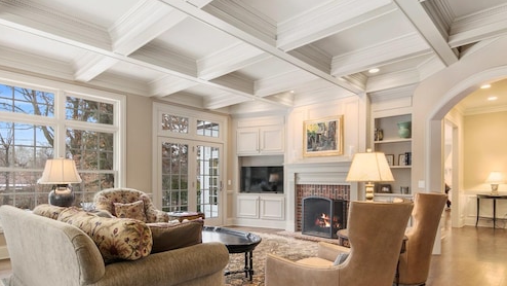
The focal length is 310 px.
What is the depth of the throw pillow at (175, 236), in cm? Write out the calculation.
Edges: (151, 237), (202, 231)
Physical size ≈ 33.0 cm
Size in pixels = √((202 - 151)² + (237 - 231)²) = 51 px
Distance from the camera = focal length × physical size / size in pixels = 310 × 33.0 / 51 = 200.6 cm
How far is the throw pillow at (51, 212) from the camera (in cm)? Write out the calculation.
Edges: (32, 211), (66, 208)
Physical size ≈ 25.5 cm
Size in pixels = √((66 - 32)² + (211 - 208)²) = 34 px
Distance from the camera = focal length × physical size / size in pixels = 310 × 25.5 / 34 = 232.5 cm
